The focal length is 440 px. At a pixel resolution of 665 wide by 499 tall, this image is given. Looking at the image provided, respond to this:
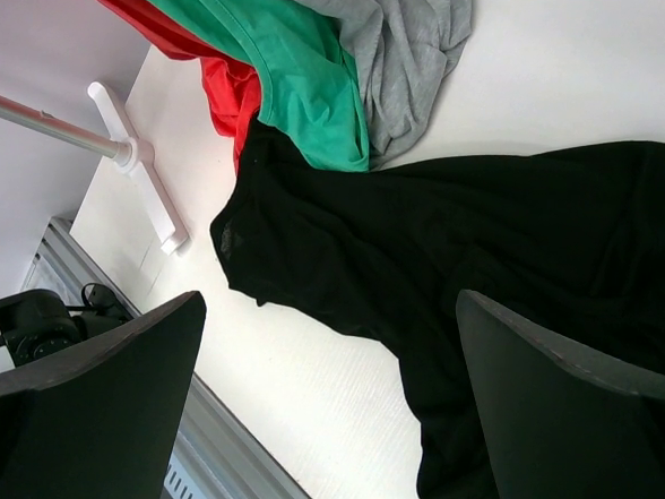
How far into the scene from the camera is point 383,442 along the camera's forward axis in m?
0.383

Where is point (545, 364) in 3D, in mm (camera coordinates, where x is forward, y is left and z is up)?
(90, -44, -24)

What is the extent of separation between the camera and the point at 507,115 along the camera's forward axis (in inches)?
14.76

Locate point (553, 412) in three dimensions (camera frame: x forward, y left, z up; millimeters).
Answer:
(86, -44, -32)

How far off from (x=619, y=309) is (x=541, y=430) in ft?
0.840

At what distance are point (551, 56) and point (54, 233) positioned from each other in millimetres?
774

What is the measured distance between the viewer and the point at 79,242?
2.321 ft

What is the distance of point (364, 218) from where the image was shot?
1.323 feet

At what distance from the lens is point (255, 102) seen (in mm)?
466

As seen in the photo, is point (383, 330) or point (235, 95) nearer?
point (383, 330)

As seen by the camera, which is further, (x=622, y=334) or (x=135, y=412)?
(x=622, y=334)

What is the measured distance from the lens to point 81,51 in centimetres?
68.4

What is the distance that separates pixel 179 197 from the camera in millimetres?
590

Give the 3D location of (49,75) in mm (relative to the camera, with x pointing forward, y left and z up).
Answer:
(669, 433, 266)

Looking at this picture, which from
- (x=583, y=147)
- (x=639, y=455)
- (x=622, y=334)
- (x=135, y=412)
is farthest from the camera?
(x=583, y=147)

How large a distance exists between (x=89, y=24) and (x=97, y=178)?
0.767ft

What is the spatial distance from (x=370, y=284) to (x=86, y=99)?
616mm

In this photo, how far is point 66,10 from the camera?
64.5 centimetres

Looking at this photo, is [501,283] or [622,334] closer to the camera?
[622,334]

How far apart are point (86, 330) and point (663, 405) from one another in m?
0.583

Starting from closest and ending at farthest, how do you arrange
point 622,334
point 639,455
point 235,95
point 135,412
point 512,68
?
1. point 639,455
2. point 135,412
3. point 622,334
4. point 512,68
5. point 235,95

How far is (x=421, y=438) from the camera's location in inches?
13.91

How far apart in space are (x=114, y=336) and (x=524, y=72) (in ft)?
1.264
